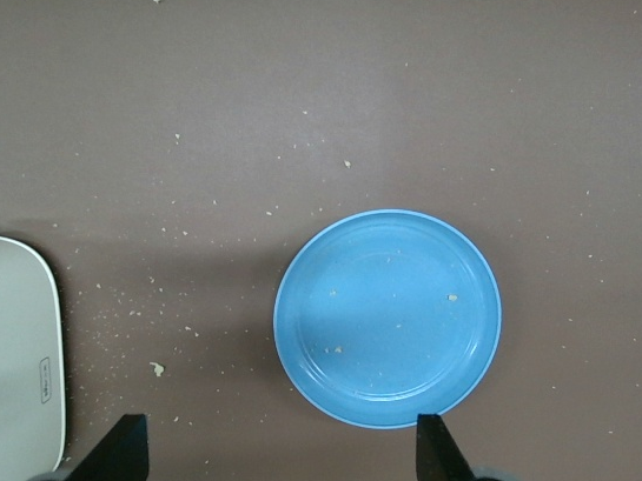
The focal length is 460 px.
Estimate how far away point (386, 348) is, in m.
0.420
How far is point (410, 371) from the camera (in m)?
0.423
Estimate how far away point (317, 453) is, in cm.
43.8
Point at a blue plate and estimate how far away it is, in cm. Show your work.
Position in the image: (388, 311)
Edge pixels: (282, 359), (492, 277)
Apparent size = sqrt((492 - 282)^2 + (359 - 277)^2) = 225 px
True size ≈ 19.8 cm
Depth = focal length * true size / apparent size = 460 * 19.8 / 225 = 40.5 cm
